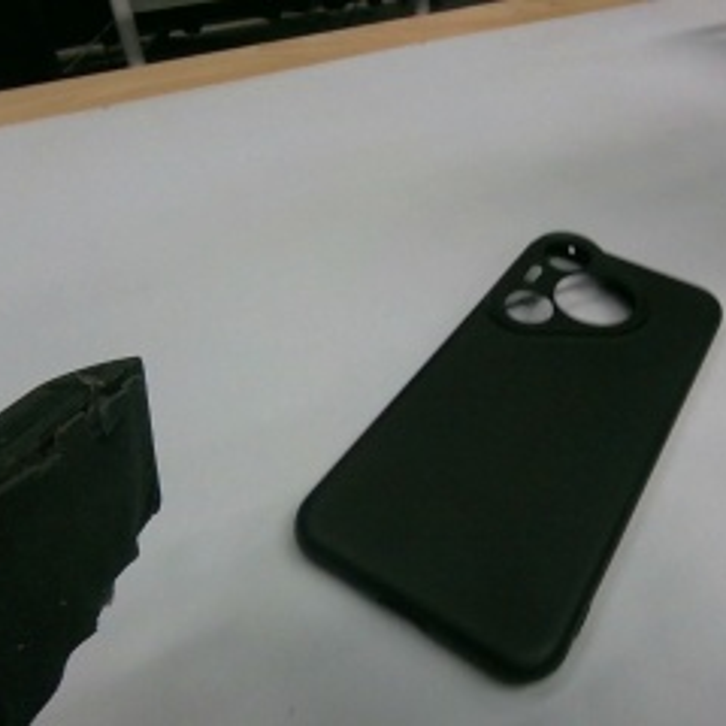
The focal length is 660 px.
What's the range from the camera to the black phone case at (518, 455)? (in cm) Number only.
19.0
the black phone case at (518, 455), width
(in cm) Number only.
7.6
